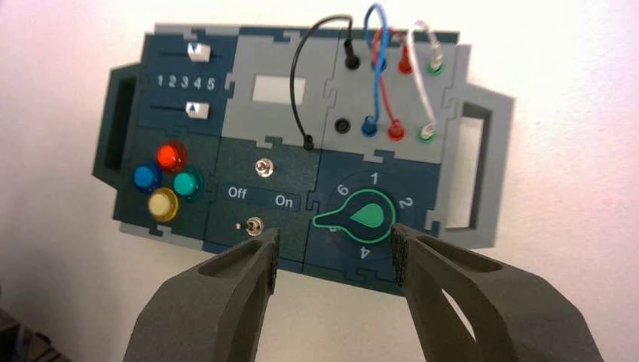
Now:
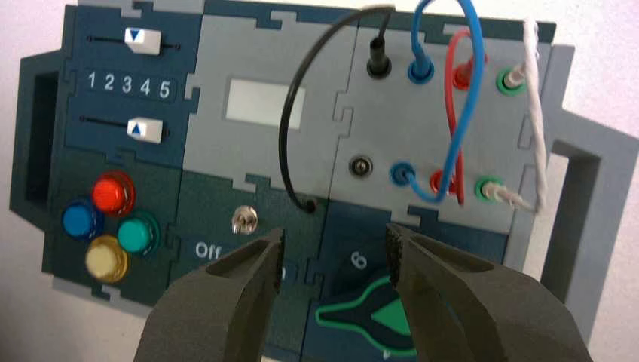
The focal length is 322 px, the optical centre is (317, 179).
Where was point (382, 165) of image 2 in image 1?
[356, 124]
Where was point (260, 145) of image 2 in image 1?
[275, 116]
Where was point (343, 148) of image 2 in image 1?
[330, 115]
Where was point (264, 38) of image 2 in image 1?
[278, 48]
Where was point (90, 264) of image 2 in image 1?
[151, 207]
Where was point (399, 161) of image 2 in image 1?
[367, 120]
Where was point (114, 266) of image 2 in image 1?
[169, 208]
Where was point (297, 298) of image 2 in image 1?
[300, 220]
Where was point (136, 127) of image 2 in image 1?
[192, 106]
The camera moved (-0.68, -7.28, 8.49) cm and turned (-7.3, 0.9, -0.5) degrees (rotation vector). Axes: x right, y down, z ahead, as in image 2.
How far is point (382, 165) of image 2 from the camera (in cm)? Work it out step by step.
Same point in image 1: (356, 124)
Lens distortion: small
With the camera's turn undone = (356, 124) rotated by (7.3, -0.9, 0.5) degrees = (353, 81)
Shift in y = 81 − 165 = -84 px
Pixels from centre = 81 − 179 = -98 px
Depth = (focal length × move down − pixels from centre × move ahead) ÷ shift = (322 × (-7.28) − (-98) × 8.49) ÷ (-84) = (-2344.16 − (-832.02)) ÷ (-84) = -1512.14 ÷ (-84) = 18.0 cm
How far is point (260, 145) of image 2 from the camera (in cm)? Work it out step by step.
Same point in image 1: (275, 116)
Lens distortion: small
With the camera's turn undone = (275, 116) rotated by (7.3, -0.9, 0.5) degrees = (269, 71)
Shift in y = 71 − 145 = -74 px
Pixels from centre = 71 − 179 = -108 px
Depth = (focal length × move down − pixels from centre × move ahead) ÷ shift = (322 × (-7.28) − (-108) × 8.49) ÷ (-74) = (-2344.16 − (-916.92)) ÷ (-74) = -1427.24 ÷ (-74) = 19.3 cm
